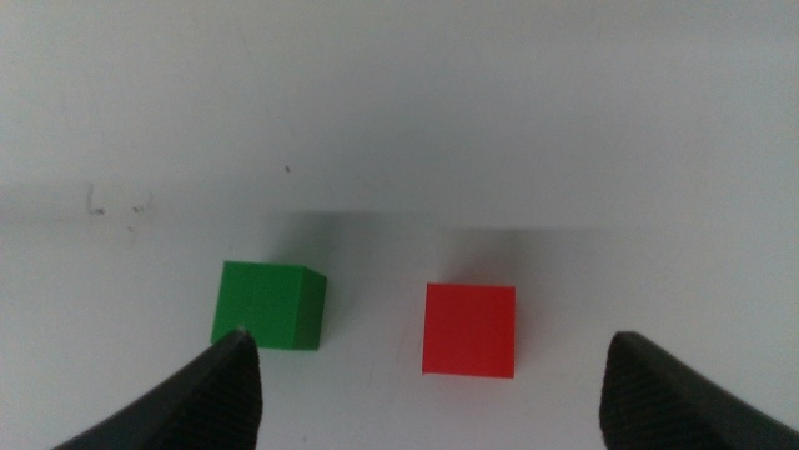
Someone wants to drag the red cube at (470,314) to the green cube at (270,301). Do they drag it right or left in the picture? left
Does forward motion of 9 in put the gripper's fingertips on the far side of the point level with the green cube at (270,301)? yep
